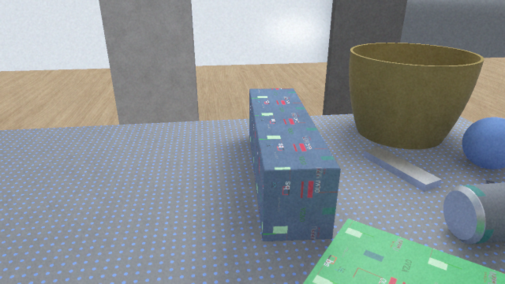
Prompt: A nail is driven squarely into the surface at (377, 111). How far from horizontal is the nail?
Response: 13°

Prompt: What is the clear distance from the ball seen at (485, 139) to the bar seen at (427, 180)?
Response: 0.067 m

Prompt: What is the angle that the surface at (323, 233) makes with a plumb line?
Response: 0°

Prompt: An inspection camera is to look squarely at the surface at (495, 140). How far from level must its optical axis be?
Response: 29°

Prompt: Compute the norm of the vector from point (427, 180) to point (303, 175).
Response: 0.198 m

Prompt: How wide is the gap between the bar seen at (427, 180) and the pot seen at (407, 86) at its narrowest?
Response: 0.025 m

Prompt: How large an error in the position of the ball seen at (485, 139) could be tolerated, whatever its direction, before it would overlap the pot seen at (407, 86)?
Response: 0.024 m

